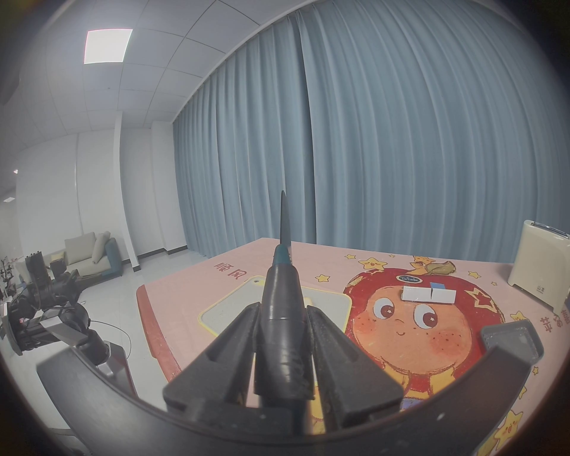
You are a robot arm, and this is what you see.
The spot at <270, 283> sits 7.9 centimetres from the camera.
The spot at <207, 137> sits 170.0 centimetres from the camera.
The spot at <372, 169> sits 83.7 centimetres from the camera.
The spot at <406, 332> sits 17.5 centimetres from the camera.
